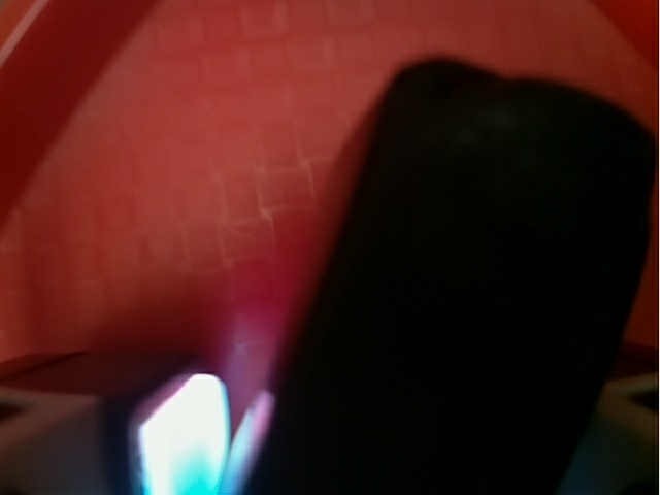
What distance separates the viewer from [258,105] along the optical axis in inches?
2.39

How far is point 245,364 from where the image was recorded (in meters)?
0.063

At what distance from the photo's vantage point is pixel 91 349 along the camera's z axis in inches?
2.46

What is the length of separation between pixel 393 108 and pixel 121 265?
0.058m

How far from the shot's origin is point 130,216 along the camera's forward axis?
0.201 feet

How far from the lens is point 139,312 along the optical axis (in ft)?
0.205

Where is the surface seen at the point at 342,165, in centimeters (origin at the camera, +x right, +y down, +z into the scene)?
(0.5, -1.6, 6.2)

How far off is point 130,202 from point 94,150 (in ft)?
0.039

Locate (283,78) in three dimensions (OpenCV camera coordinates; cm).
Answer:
(-0.5, -3.1, 6.0)

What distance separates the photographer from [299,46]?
0.197 ft

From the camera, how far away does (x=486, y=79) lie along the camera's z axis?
0.200 ft

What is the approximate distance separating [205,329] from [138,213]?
0.024 meters

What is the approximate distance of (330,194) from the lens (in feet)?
0.203

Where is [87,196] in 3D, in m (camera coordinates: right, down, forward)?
(-0.042, -0.010, 0.061)

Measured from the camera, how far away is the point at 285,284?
0.206 ft

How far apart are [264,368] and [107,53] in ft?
0.212

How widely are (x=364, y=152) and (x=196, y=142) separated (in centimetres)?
3.0
